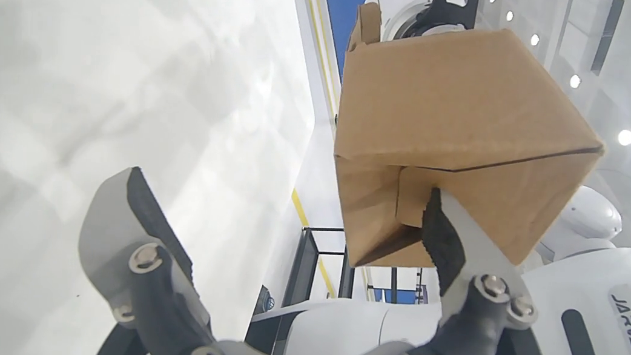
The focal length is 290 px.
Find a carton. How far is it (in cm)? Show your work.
Location: (460, 124)
Edge pixels: (336, 131), (594, 166)
Apparent size = √((594 - 336)² + (166 - 131)²) = 260 px
Actual size ≈ 8.2 cm
Distance from the camera = focal length · actual size / apparent size = 290 · 8.2 / 260 = 9.1 cm
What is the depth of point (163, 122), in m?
0.238
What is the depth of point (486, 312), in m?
0.073
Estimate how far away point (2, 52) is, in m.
0.129
